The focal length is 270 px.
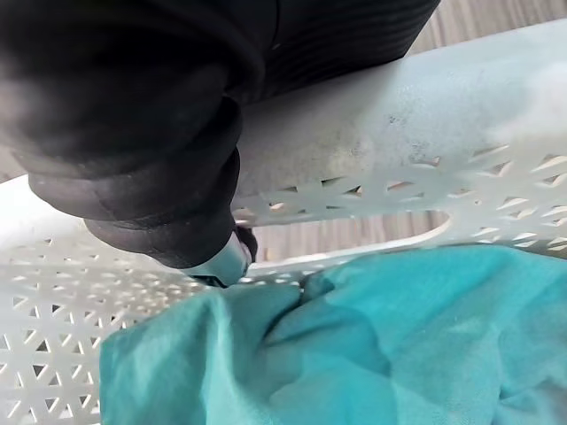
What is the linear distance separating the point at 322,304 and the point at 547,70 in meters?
0.121

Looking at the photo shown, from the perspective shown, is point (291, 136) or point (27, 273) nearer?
point (291, 136)

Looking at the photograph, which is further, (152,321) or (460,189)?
(152,321)

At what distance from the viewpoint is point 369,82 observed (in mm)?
72

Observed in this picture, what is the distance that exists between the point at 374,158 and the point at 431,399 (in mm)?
111

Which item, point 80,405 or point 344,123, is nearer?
point 344,123

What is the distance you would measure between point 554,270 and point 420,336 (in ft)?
0.211

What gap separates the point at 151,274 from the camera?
0.169 meters

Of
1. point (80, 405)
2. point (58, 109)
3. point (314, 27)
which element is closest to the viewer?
point (58, 109)

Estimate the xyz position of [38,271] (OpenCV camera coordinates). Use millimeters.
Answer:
(-133, 27, 150)

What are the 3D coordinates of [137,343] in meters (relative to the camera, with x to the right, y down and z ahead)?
(-0.081, 0.071, 0.159)

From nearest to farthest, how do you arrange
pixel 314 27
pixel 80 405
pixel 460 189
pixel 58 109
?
pixel 58 109 → pixel 314 27 → pixel 460 189 → pixel 80 405

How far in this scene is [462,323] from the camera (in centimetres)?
12.4

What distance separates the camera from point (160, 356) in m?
0.148

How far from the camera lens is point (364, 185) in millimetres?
83

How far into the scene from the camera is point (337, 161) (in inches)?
2.98

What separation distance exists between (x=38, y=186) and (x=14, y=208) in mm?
70

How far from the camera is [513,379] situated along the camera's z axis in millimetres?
119

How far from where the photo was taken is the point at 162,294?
0.645 ft

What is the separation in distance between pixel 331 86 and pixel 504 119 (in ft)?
0.152

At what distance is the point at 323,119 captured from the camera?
74 millimetres

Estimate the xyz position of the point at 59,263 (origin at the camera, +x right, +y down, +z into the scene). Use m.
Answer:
(-0.113, 0.021, 0.140)

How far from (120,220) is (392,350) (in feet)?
0.437
